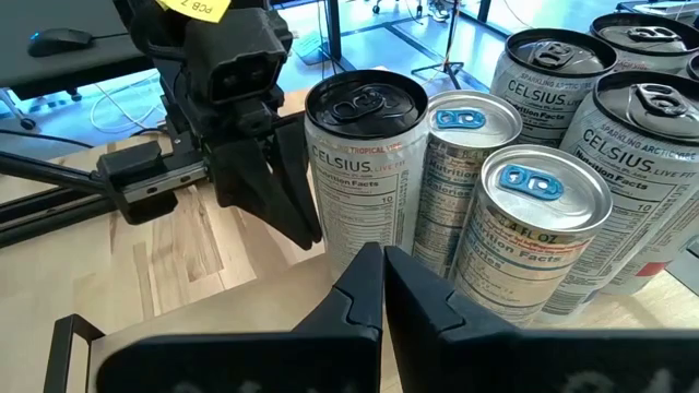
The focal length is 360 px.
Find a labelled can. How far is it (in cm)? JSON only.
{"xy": [540, 211], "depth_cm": 14.1}
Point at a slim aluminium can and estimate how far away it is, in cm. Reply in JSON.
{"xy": [631, 135], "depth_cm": 13.8}
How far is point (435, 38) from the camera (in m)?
2.80
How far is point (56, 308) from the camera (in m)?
0.42
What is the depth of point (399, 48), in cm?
273.2
